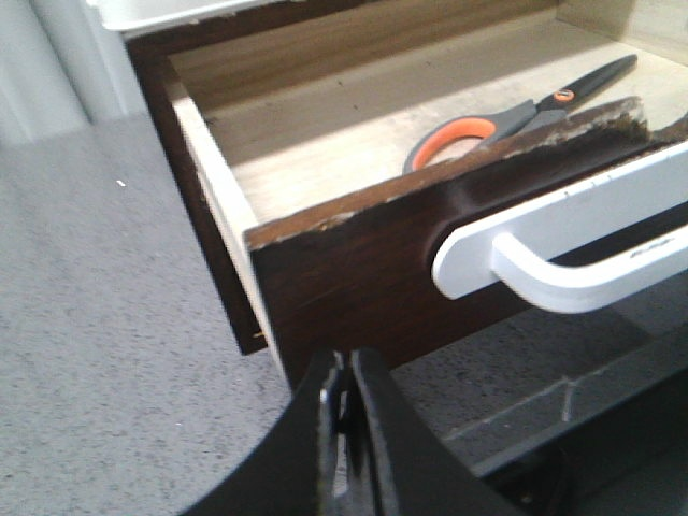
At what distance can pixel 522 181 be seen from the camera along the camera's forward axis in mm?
166

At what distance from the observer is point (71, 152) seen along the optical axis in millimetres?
663

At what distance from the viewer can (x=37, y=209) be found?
56.2 cm

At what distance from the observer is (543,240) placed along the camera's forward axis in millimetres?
179

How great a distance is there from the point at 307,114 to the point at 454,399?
20.0 centimetres

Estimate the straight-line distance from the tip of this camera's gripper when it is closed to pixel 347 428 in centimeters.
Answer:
1.4

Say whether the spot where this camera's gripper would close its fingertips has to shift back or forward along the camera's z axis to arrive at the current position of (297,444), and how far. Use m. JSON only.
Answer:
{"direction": "back", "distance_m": 0.041}

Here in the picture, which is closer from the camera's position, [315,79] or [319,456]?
[319,456]

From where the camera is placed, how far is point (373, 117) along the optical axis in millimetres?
343

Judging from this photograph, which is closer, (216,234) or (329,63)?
(216,234)

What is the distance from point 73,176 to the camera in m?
0.610

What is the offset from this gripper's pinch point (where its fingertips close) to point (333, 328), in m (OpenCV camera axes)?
(-0.003, -0.004, 0.051)

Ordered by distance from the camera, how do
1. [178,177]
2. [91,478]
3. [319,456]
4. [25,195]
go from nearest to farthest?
[319,456], [178,177], [91,478], [25,195]

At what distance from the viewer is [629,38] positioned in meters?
0.376

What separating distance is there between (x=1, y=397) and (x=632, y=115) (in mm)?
402

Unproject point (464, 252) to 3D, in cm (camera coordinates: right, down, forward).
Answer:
(3.8, 0.5, 16.6)

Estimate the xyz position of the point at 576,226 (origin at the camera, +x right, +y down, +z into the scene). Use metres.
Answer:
(0.079, -0.003, 0.182)

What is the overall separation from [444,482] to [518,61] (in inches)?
14.39

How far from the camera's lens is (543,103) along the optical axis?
0.314 m

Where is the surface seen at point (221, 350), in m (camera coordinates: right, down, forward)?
(-0.085, 0.079, 0.367)

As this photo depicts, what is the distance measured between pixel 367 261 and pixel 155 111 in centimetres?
15.5

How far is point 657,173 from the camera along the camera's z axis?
0.184 meters

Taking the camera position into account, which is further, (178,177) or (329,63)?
(329,63)

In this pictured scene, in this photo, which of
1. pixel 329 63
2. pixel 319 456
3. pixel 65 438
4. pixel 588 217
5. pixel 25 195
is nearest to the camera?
pixel 319 456

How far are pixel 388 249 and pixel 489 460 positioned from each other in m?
0.212

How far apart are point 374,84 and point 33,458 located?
320mm

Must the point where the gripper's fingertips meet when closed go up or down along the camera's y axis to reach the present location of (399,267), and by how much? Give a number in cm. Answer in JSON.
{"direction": "up", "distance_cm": 2.3}
